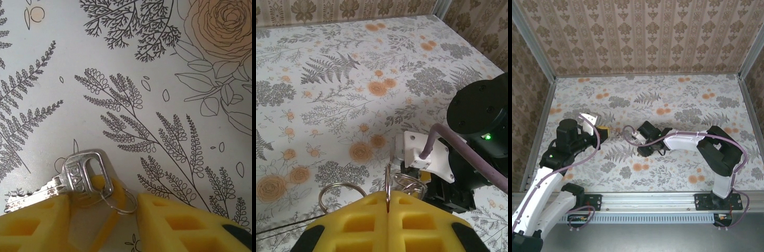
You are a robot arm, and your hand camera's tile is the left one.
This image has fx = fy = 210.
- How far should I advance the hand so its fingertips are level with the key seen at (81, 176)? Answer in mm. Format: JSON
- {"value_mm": 8}
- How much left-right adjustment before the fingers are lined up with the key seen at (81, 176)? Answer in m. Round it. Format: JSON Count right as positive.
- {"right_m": -0.01}
